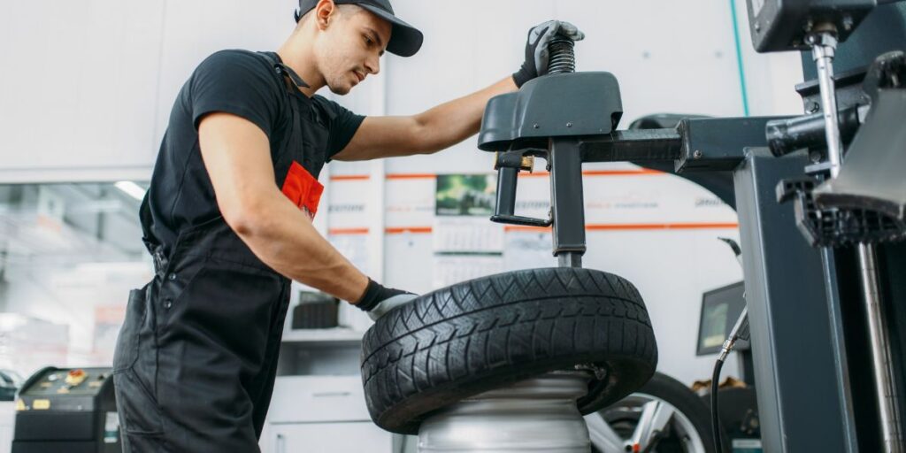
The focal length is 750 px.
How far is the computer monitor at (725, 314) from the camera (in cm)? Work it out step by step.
Endpoints: (716, 288), (716, 354)
True size ≈ 27.1 cm
Size in pixels = 354 − 288 = 66 px
Depth = focal length × true size / size in pixels = 750 × 27.1 / 66 = 308.0 cm
